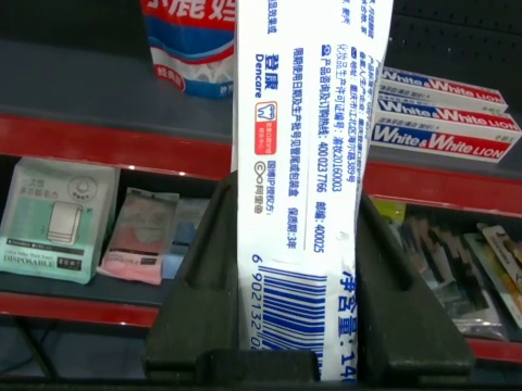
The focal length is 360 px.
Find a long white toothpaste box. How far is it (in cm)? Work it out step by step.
Position in the image: (421, 126)
Opposite edges: (443, 154), (451, 109)
Span in pixels = sqrt((451 - 443)**2 + (154 - 109)**2) = 46 px
Actual span ~ 4.8 cm
Depth = focal length * actual span / span in pixels = 360 * 4.8 / 46 = 37.6 cm
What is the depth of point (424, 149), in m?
0.388
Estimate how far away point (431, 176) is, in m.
0.378
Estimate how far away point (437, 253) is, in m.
0.772
